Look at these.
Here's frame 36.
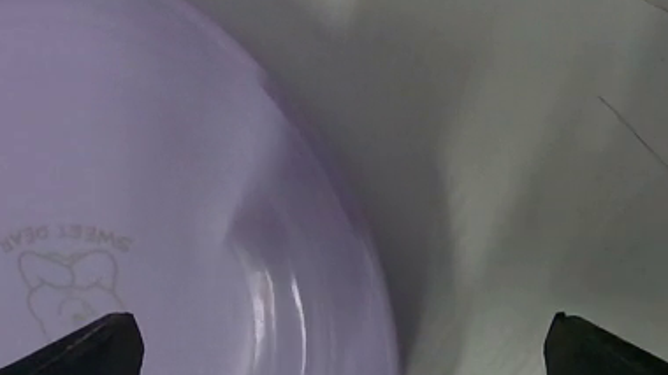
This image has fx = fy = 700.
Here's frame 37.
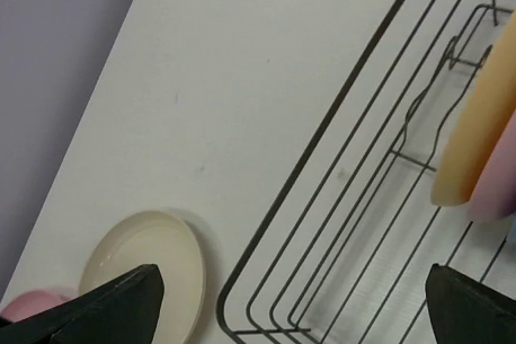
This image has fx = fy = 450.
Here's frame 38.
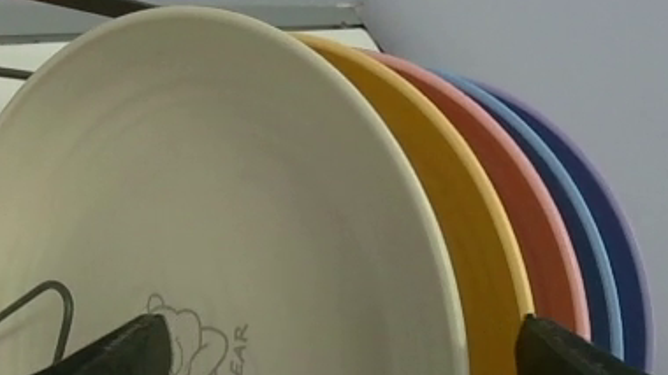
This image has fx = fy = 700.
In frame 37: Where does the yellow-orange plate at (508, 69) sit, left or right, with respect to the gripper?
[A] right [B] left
[A]
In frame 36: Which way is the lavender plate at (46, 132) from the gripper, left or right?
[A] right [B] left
[B]
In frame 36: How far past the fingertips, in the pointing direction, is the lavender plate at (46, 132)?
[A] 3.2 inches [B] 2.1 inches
[B]
